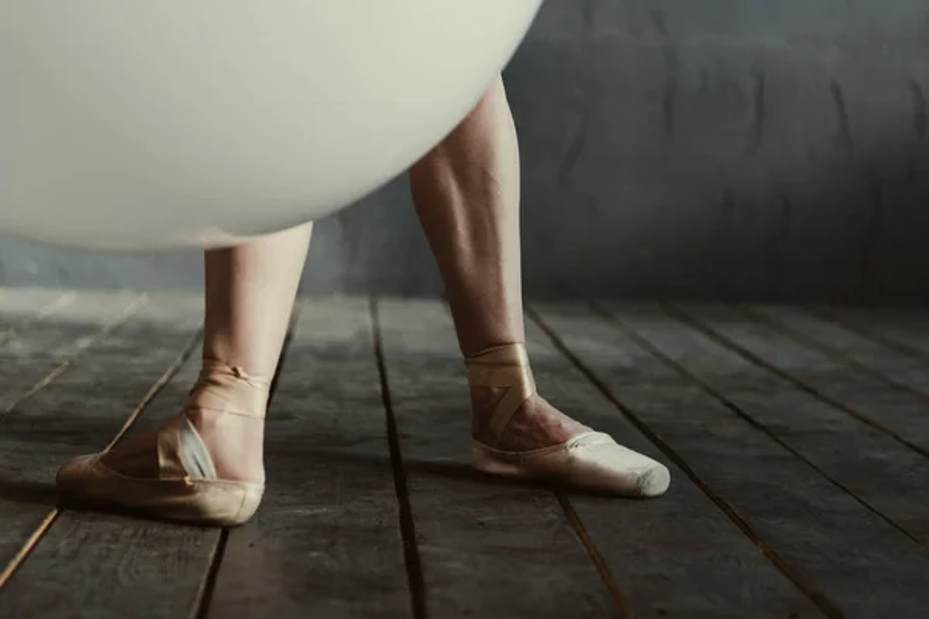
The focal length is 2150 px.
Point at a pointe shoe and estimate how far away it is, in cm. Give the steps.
Position in the image: (175, 461)
Edges: (76, 502), (263, 413)
Size in pixels = sqrt((263 - 76)^2 + (502 - 413)^2) = 207 px
True size: about 23.5 cm
Depth = focal length * true size / size in pixels = 2150 * 23.5 / 207 = 244.1 cm
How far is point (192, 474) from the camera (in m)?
2.418
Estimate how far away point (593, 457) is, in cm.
257.9
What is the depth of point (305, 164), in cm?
183.9
